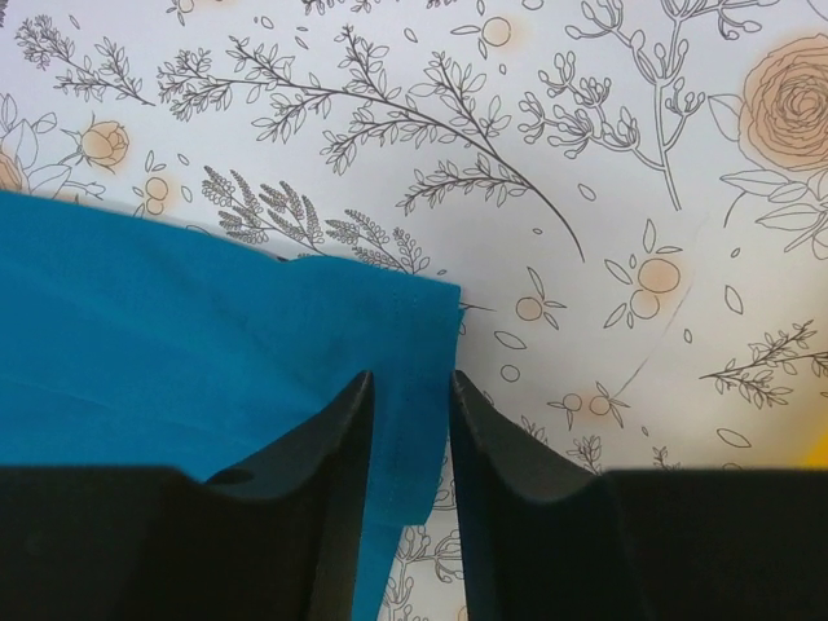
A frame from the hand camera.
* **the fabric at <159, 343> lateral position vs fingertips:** Left 9.2 cm
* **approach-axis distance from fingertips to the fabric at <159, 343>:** 3.0 cm
